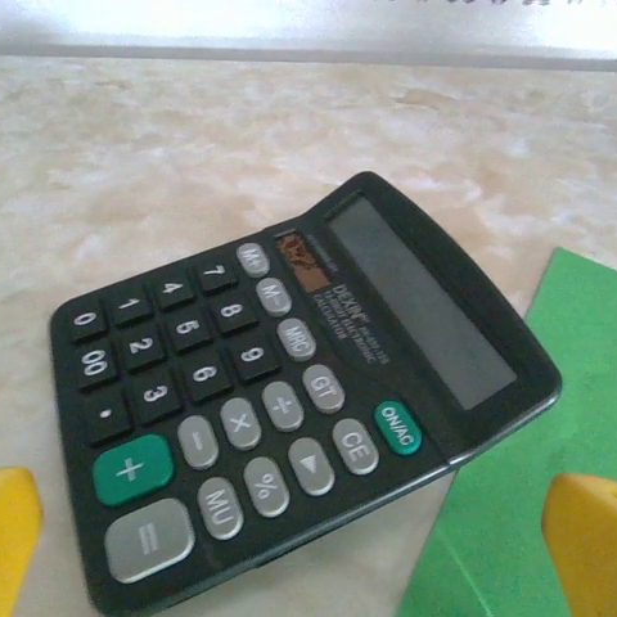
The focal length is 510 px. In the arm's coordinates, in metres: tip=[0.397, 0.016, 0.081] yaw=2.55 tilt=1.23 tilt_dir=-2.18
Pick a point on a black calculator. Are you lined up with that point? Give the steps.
Black calculator: at (284, 386)
Where the gripper would land, going straight down: (277, 603)
Error right in the image ≈ 0.000 m
Error up in the image ≈ 0.053 m
Image right, in the arm's axes = (cos(yaw), sin(yaw)) = (cos(2.55), sin(2.55)) = (-0.830, 0.558)
Image up, in the arm's axes = (-sin(yaw), cos(yaw)) = (-0.558, -0.830)
Move = error right × image right + error up × image up = 0.000 × (-0.830, 0.558) + 0.053 × (-0.558, -0.830) = (-0.030, -0.044) m
Target = tip + move = (0.397, 0.016) + (-0.030, -0.044) = (0.367, -0.028) m
Length of the move = √((-0.030)² + (-0.044)²) = 0.053 m
Lined up (within 0.02 m)? 0.053 ≥ 0.02, so no
